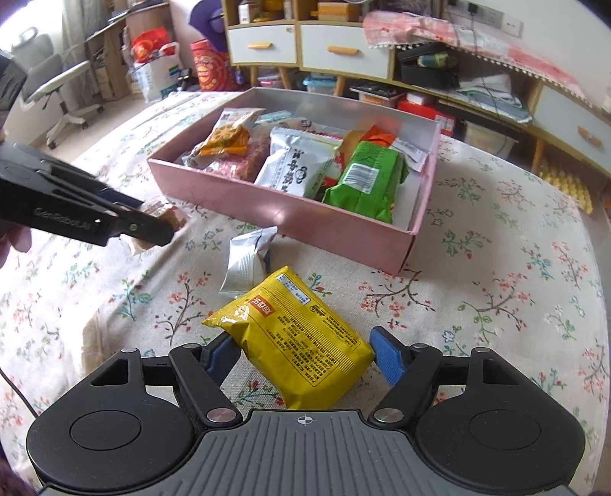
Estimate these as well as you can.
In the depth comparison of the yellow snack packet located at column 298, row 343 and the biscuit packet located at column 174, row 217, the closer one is the yellow snack packet.
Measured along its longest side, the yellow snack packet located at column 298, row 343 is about 6.4 centimeters.
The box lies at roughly 20.1 centimeters from the camera.
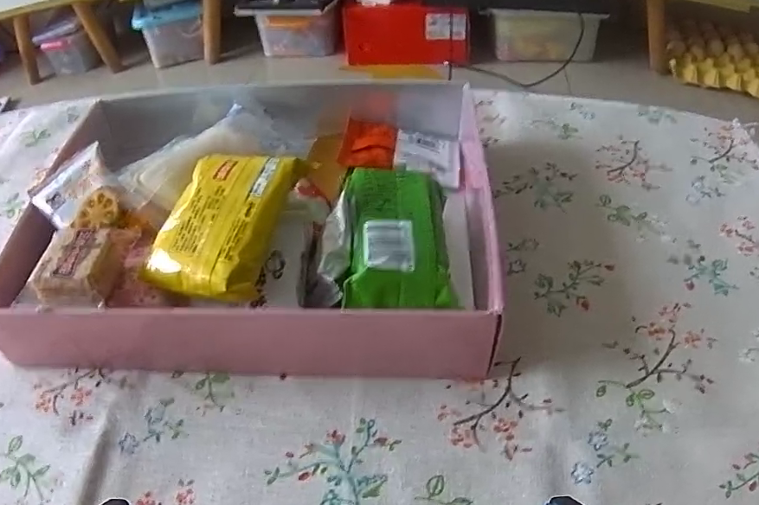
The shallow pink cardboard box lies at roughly 28.0 centimeters from the camera.
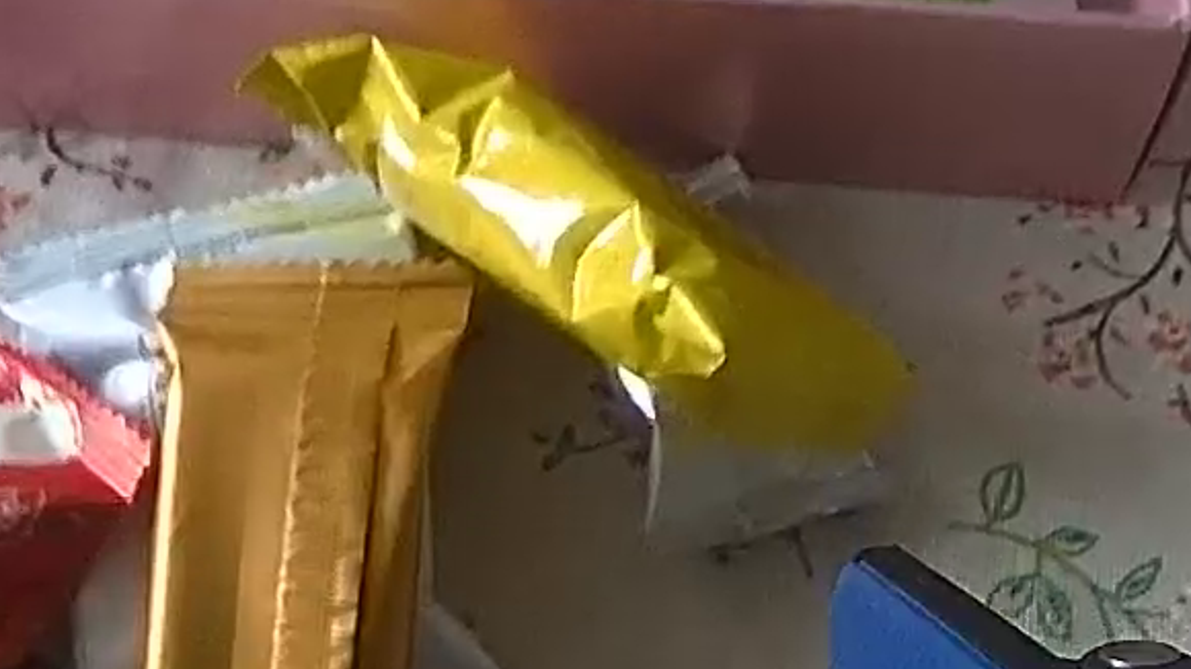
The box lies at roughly 24.7 centimeters from the camera.
